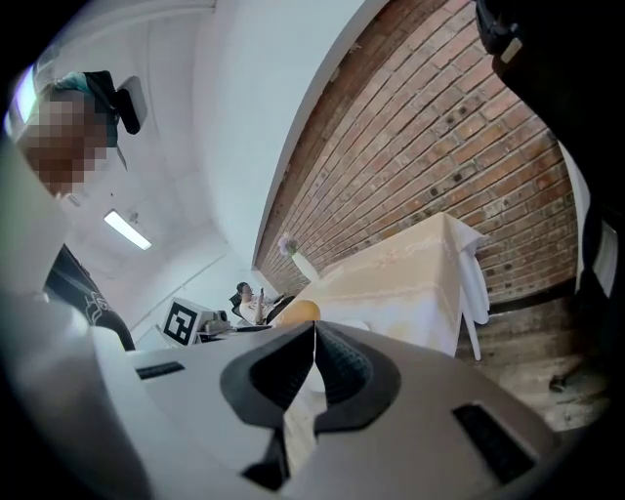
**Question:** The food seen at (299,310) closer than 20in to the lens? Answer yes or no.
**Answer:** Yes

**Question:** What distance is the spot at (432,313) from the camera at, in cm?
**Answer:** 17.6cm

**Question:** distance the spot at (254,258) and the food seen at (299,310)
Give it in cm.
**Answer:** 261.9cm

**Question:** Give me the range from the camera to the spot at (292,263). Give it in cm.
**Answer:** 182.7cm

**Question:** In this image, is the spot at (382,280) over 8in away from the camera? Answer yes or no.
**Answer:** Yes

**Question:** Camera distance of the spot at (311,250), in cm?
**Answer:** 136.1cm

